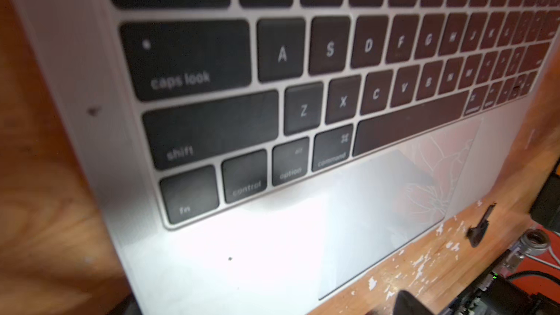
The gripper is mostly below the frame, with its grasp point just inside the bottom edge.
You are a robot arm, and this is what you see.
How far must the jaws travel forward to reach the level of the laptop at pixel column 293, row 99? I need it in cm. Close to 2.2cm.
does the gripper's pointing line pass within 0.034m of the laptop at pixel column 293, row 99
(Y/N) N
